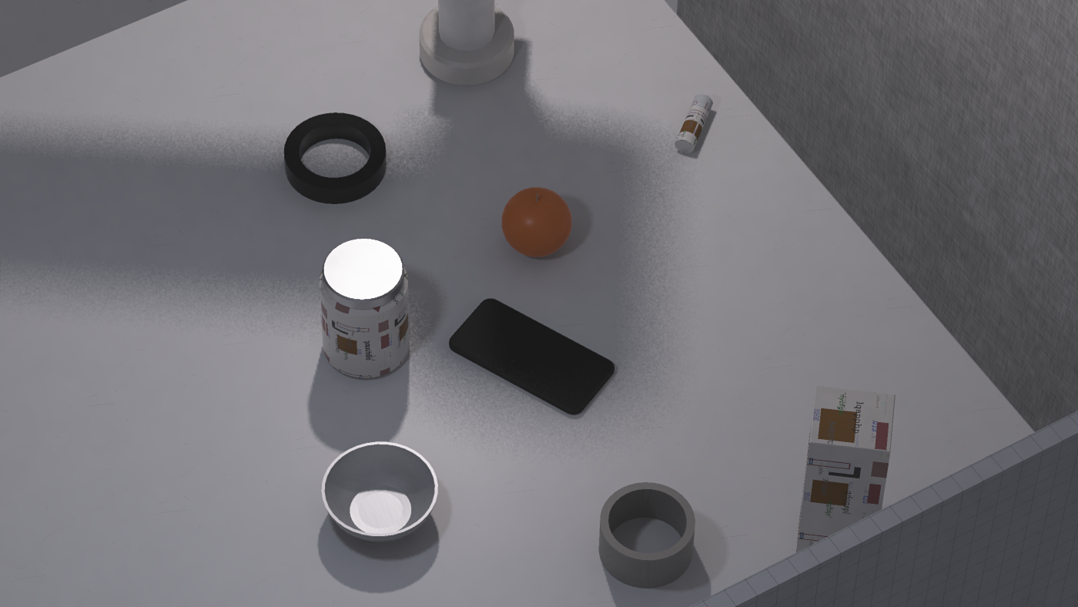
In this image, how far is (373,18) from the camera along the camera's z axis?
387.0 cm

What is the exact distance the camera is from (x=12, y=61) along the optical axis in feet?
15.690

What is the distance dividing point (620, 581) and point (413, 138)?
2.002 ft

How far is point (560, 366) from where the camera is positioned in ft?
11.674

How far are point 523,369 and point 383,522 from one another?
233mm

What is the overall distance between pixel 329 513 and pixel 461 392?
223 millimetres

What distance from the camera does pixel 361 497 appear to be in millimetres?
3458

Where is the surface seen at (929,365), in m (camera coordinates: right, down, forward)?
(0.398, 0.063, 3.576)

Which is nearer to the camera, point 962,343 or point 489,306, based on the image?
point 489,306

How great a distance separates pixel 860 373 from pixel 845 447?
324mm

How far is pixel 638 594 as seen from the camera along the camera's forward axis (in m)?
3.395

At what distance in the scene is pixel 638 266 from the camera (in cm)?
365.2

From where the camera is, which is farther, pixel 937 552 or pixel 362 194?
pixel 362 194

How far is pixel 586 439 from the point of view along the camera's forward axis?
11.519 ft

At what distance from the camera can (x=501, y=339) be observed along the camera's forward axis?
11.743ft

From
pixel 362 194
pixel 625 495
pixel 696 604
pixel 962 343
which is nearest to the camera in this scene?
pixel 696 604

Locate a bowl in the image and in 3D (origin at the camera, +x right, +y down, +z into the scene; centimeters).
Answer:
(379,491), at (-15.7, 18.5, 346.3)

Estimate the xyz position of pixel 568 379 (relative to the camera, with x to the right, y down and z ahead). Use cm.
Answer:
(3.0, 7.7, 354.8)
